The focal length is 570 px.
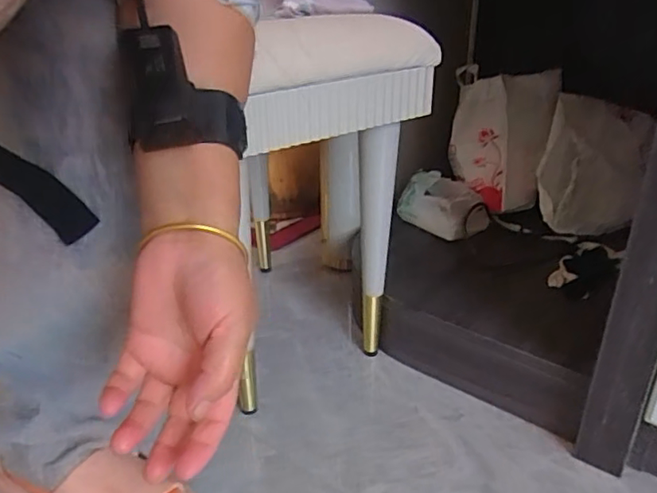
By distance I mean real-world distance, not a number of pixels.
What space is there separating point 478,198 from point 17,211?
675mm

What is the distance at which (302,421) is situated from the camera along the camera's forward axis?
0.70 metres

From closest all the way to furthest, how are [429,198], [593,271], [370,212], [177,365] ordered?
[177,365]
[370,212]
[593,271]
[429,198]

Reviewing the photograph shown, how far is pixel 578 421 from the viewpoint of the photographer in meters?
0.65

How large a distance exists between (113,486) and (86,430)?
58 millimetres

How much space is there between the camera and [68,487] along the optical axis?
1.722ft

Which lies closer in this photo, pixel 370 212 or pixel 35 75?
pixel 35 75

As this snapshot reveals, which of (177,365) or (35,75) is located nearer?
(177,365)

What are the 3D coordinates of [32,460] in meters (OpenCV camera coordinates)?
(-0.276, 0.199, 0.527)

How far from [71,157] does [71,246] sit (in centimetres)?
7.0

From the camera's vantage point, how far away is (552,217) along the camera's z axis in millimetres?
909

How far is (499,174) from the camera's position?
0.92 metres

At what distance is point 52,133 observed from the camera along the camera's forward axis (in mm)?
396

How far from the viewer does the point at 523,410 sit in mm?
700

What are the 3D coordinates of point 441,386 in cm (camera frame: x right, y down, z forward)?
(15.1, 18.7, 75.4)

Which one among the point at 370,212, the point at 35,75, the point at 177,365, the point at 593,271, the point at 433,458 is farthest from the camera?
the point at 593,271

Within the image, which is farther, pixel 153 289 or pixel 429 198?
pixel 429 198

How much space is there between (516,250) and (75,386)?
67.3 cm

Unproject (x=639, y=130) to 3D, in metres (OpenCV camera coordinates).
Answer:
(0.474, -0.178, 0.865)

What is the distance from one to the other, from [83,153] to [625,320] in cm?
50.1

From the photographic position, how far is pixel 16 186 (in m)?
0.41

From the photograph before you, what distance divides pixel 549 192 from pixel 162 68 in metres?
0.75

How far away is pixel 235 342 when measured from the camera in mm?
315
